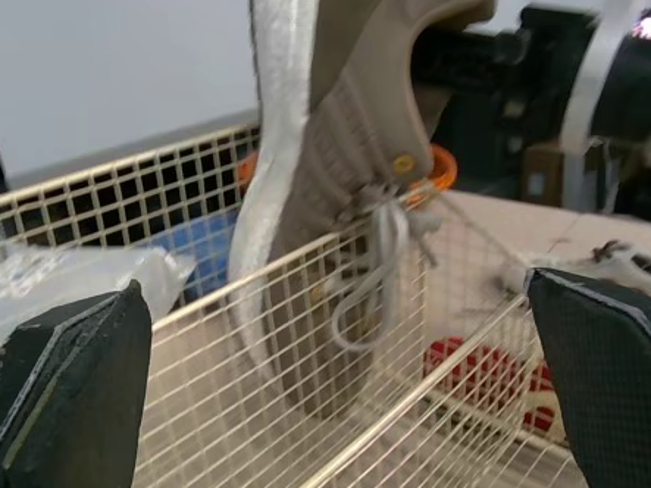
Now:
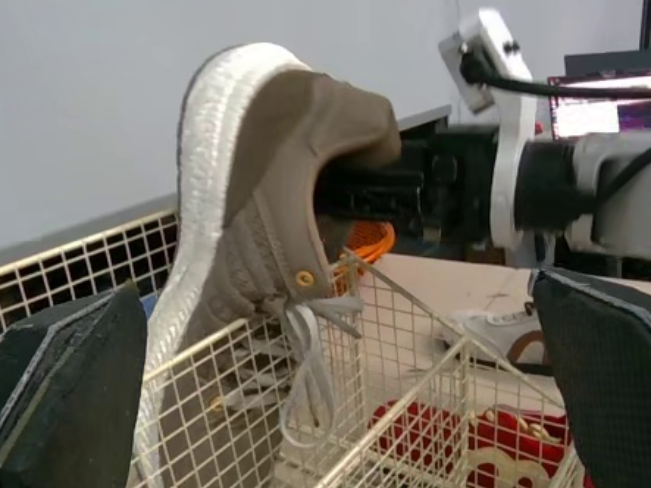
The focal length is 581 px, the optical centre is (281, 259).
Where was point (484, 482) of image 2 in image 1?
[540, 425]
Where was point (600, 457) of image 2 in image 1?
on the gripper
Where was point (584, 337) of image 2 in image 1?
on the gripper
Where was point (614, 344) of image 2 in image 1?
on the gripper
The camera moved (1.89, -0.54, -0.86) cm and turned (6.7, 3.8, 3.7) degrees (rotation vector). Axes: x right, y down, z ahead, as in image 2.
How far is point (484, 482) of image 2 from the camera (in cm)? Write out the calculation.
Same point in image 1: (540, 425)
Lens distortion: small
Corrected for the turn = (540, 425) rotated by (-6.7, -3.8, -3.7) degrees = (517, 479)
Disparity in x = 517 - 484 = 33 px
Pixels from centre = 517 - 281 = 236 px
Depth = (focal length × move right - pixels from centre × move ahead) / disparity = (581 × 1.89 - 236 × (-0.86)) / 33 = (1098.09 - (-202.96)) / 33 = 1301.05 / 33 = 39.4 cm
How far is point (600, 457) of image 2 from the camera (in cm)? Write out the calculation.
Same point in image 1: it moves with the camera, so can't triangulate
Depth ≈ 8.1 cm
